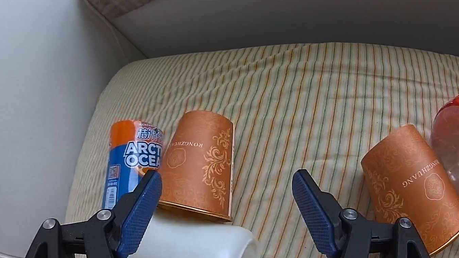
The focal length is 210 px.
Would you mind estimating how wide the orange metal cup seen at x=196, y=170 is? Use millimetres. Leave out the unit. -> 56
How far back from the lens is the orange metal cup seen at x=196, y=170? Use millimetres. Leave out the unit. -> 144
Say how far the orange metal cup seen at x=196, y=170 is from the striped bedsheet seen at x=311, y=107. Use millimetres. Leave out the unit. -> 120
